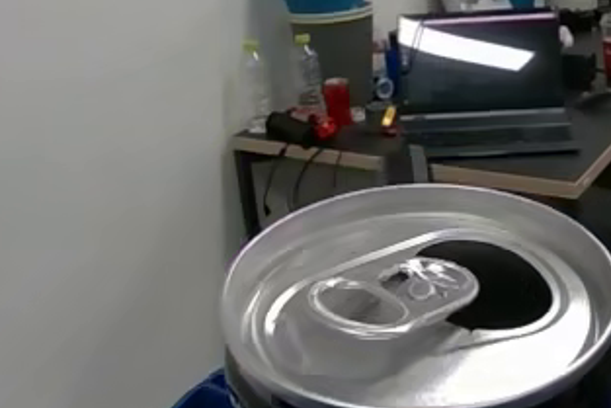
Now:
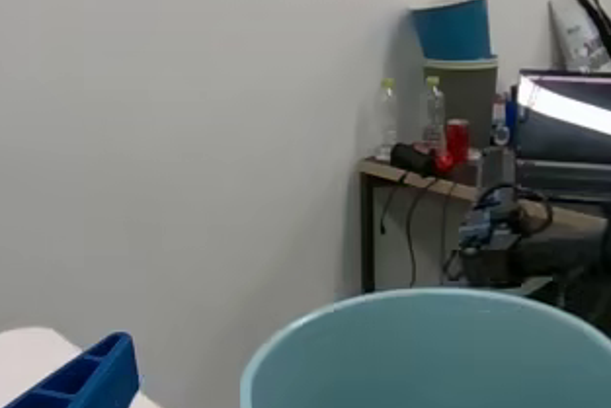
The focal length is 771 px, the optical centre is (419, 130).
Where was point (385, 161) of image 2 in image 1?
[261, 134]
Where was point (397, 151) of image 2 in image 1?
[272, 121]
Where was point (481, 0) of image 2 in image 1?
out of view
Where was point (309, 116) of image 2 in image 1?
[165, 96]
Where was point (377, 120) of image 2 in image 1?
[246, 88]
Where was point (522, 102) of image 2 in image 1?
[403, 51]
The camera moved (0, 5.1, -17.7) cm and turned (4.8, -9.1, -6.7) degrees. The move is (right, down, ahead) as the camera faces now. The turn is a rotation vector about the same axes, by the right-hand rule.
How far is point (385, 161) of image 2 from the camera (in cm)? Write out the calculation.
Same point in image 1: (261, 134)
Lens distortion: small
Without the rotation = (261, 134) rotated by (-4.8, 9.1, 6.7) degrees = (382, 187)
Parallax in y = 187 - 161 = 26 px
Pixels from centre = 187 - 130 = 57 px
Depth = (focal length * move down - pixels from centre * move ahead) / parallax = (771 * 5.1 - 57 * (-17.7)) / 26 = (3932.1 - (-1008.9)) / 26 = 4941 / 26 = 190.0 cm
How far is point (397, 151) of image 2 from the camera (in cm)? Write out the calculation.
Same point in image 1: (272, 121)
Lens distortion: small
Without the rotation = (272, 121) rotated by (-4.8, 9.1, 6.7) degrees = (394, 176)
Parallax in y = 176 - 151 = 25 px
Pixels from centre = 176 - 130 = 46 px
Depth = (focal length * move down - pixels from centre * move ahead) / parallax = (771 * 5.1 - 46 * (-17.7)) / 25 = (3932.1 - (-814.2)) / 25 = 4746.3 / 25 = 189.9 cm
